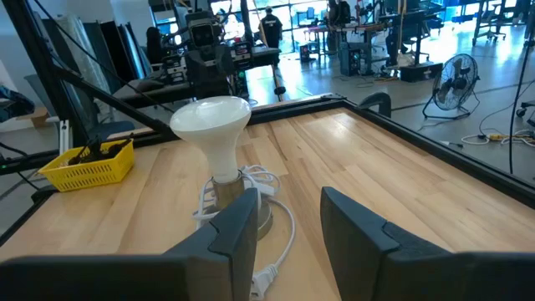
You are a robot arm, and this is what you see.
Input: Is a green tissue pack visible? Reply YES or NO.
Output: NO
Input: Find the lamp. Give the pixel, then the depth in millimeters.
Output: <215, 135>, 293 millimeters
